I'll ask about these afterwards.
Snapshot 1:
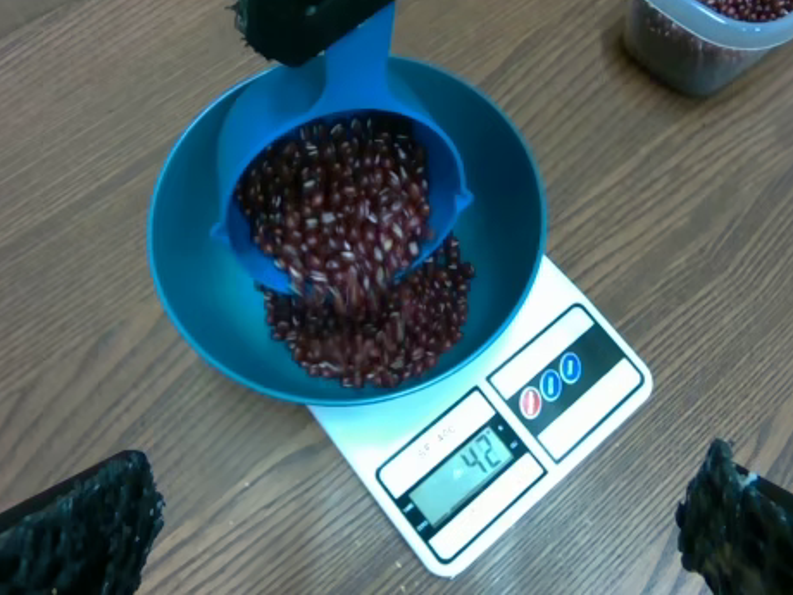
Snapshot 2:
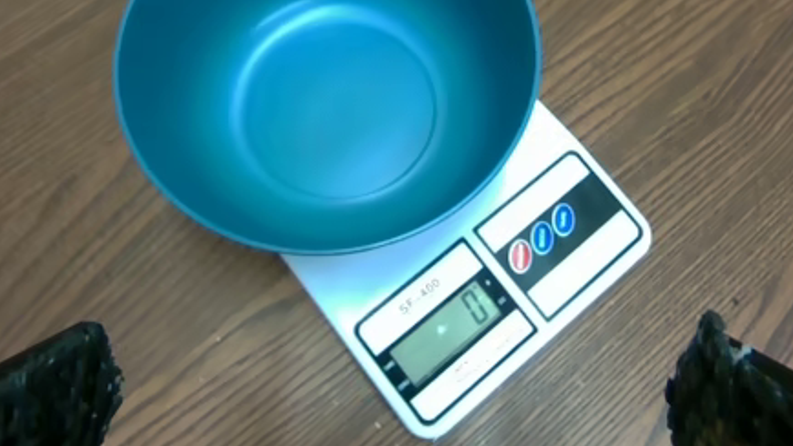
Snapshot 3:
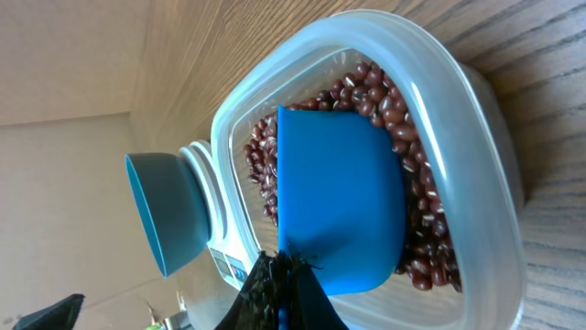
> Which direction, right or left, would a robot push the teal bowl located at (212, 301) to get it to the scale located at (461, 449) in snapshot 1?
right
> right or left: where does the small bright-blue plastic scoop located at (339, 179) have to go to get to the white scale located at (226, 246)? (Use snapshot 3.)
left
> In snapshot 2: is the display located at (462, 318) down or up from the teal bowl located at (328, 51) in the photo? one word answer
down
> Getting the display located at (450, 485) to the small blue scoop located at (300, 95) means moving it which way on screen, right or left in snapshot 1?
left
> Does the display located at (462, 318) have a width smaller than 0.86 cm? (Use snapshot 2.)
no
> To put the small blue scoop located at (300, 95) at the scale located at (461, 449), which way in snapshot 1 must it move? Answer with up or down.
down
